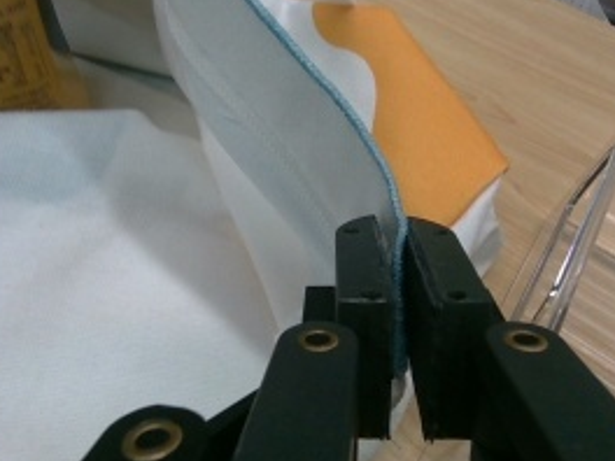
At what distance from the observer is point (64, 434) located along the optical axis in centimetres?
11.1

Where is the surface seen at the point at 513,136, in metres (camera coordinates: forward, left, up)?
(0.262, -0.110, 0.050)

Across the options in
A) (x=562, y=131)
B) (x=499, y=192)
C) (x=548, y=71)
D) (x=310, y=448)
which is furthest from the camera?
(x=548, y=71)

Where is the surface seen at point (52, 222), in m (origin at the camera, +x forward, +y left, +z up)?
(0.126, 0.061, 0.002)

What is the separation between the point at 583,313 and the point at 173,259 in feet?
0.523

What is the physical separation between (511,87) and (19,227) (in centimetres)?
26.8

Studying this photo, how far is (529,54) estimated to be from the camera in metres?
0.320

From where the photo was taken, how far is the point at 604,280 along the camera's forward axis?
20.9 cm

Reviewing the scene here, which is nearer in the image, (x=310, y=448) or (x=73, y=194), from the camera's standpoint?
(x=310, y=448)

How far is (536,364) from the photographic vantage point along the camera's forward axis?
6.2 centimetres

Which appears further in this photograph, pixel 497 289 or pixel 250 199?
pixel 497 289

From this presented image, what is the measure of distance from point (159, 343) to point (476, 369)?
86mm

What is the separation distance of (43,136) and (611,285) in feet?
0.708

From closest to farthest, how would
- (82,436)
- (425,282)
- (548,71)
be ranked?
(425,282)
(82,436)
(548,71)

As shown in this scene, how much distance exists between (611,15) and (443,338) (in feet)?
6.749

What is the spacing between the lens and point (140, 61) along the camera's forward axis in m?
0.239

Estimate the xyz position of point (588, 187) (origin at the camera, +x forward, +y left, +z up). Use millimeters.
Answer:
(244, -141, 22)

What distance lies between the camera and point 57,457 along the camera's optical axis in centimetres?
10.8

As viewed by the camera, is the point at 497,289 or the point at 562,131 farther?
the point at 562,131

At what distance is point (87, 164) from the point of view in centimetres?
13.3

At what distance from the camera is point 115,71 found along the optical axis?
0.799 ft

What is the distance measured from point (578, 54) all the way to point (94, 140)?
0.328 metres

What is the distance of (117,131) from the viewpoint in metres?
0.138
